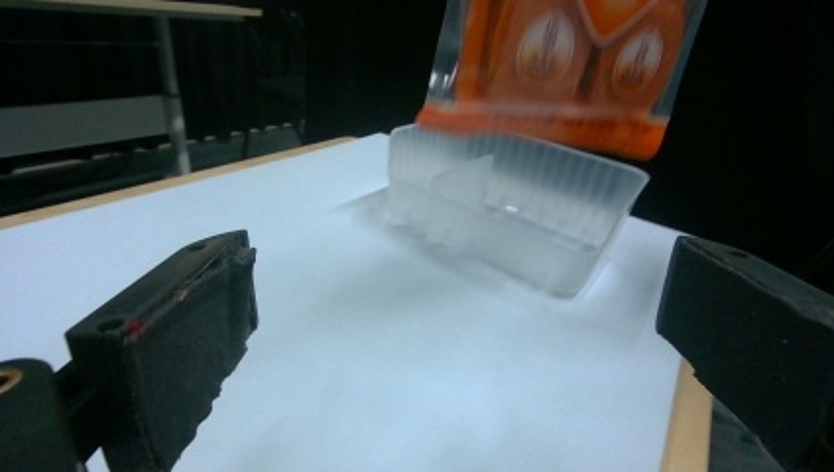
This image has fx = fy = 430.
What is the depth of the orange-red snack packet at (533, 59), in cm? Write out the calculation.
Real size ≈ 17.4 cm
Opposite edges: (438, 45), (677, 81)
Size in pixels = √((677 − 438)² + (81 − 45)²) = 242 px
Distance from the camera = focal length × real size ÷ size in pixels = 430 × 17.4 ÷ 242 = 30.9 cm
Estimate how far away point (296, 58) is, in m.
2.41
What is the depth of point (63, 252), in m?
0.34
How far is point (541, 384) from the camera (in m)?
0.28
